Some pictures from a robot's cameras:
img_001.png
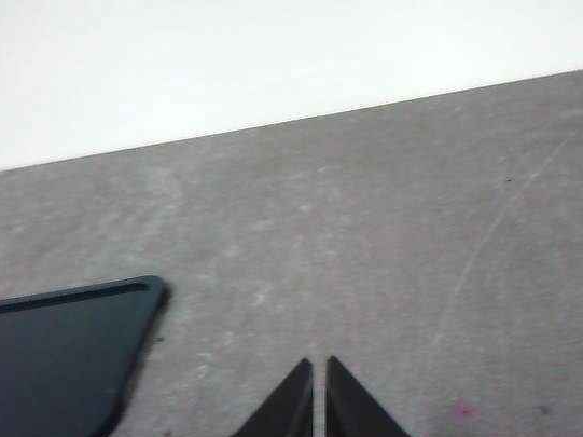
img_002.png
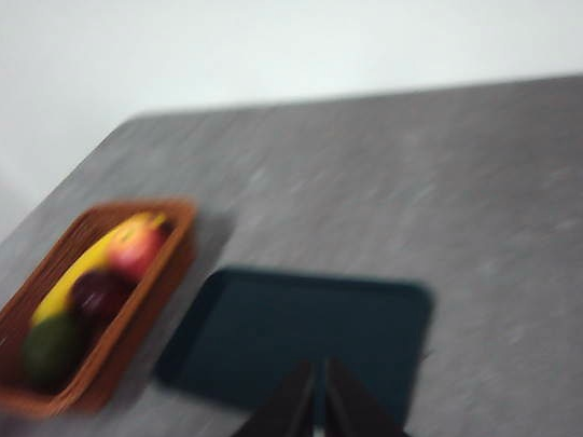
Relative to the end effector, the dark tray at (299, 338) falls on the left.
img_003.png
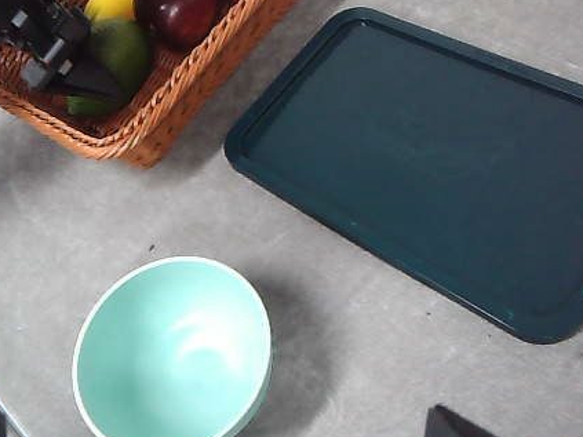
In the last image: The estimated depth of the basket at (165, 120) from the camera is 0.448m.
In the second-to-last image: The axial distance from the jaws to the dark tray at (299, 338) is 0.311m.
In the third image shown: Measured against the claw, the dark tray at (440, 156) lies right.
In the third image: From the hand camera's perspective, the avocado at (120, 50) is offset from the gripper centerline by 0.062m up.
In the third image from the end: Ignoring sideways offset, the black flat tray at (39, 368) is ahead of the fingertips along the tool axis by 0.175m.
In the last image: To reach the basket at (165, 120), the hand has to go left.
